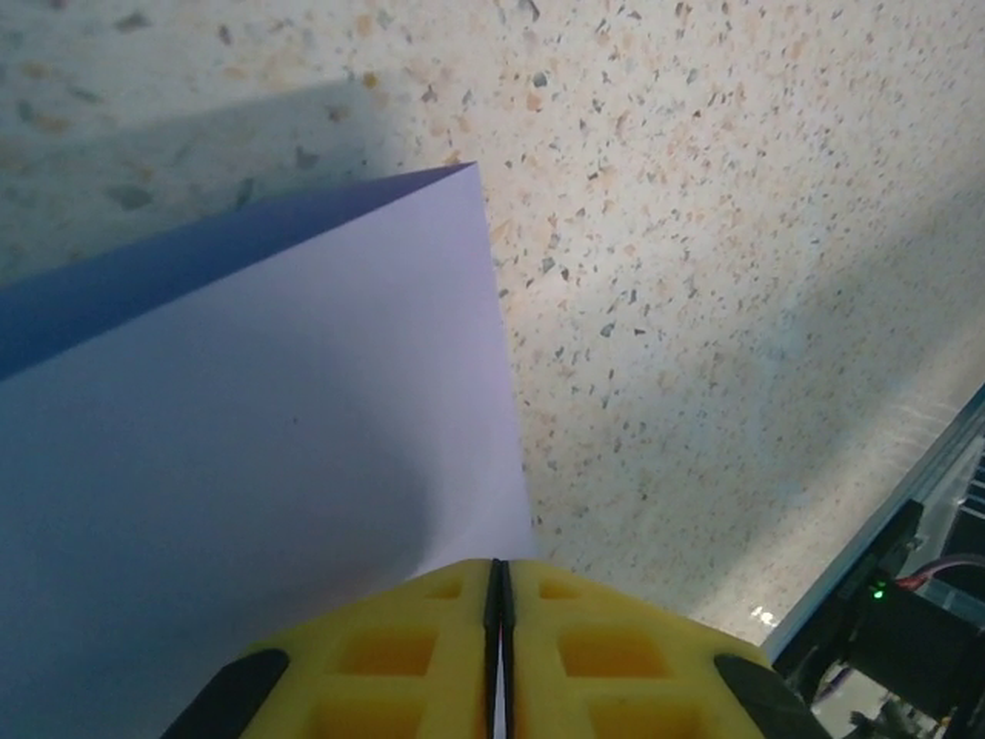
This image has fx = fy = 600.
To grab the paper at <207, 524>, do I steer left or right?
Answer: I'd say left.
